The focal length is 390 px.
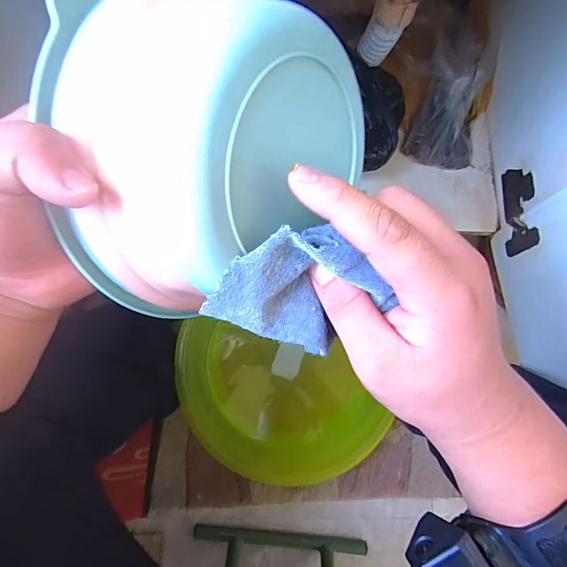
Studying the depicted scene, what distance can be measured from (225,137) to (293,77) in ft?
0.16

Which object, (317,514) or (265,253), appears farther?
(317,514)

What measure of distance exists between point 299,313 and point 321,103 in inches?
4.18

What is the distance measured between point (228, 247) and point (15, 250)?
92mm

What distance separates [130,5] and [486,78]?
1.802 feet

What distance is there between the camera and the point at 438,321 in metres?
0.17

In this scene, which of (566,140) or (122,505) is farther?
(122,505)

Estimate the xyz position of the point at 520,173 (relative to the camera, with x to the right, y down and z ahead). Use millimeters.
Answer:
(295, -137, 488)

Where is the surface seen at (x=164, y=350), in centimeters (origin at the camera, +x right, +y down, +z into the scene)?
(-17.4, 9.9, 57.5)

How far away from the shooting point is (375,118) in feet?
1.60

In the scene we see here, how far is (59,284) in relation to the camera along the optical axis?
7.65 inches

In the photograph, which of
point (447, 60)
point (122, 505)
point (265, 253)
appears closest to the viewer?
point (265, 253)

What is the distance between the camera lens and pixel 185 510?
0.69 m

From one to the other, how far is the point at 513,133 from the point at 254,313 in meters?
0.49

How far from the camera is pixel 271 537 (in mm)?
692

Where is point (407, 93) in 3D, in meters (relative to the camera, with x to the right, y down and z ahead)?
(0.176, -0.270, 0.559)

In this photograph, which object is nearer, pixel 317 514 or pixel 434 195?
pixel 434 195

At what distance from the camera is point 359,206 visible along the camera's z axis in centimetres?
15.6

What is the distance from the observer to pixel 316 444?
0.62 meters

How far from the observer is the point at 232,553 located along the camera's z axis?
25.57 inches

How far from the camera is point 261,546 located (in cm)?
69.2

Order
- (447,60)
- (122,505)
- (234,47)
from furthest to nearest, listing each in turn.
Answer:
(122,505) → (447,60) → (234,47)

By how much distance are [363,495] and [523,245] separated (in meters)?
0.51
